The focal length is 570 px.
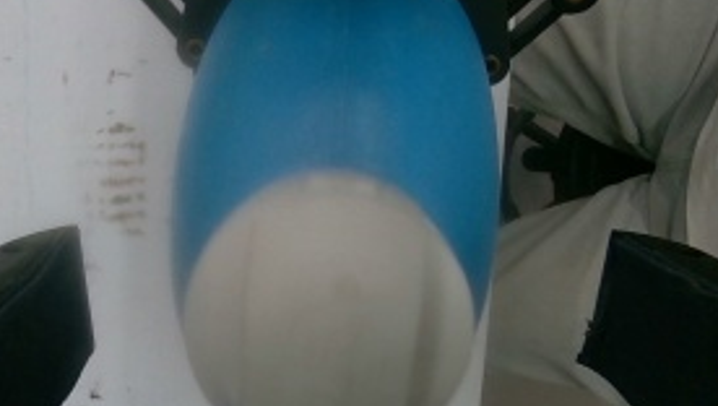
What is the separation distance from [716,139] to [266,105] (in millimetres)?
491

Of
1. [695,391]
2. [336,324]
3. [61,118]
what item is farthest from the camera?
[61,118]

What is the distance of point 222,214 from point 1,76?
1.183 ft

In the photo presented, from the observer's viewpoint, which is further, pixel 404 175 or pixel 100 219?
pixel 100 219

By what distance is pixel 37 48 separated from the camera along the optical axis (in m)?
0.34

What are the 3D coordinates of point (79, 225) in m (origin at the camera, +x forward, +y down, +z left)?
(0.348, 0.014, 0.182)

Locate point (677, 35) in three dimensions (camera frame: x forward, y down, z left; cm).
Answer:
(48.0, -13.0, -24.5)

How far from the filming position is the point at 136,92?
1.130 ft

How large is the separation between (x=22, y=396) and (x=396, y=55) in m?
0.07

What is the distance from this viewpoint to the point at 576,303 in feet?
1.65

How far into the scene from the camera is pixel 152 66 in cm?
34.4

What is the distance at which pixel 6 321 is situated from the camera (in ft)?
0.25

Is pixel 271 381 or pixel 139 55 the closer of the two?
pixel 271 381

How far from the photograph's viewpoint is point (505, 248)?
53.6 cm

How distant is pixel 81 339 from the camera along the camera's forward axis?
103 mm

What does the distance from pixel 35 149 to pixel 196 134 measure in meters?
0.33

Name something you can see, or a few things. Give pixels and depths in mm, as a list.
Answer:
- cap (323, 321): 53 mm

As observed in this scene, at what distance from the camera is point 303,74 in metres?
0.07
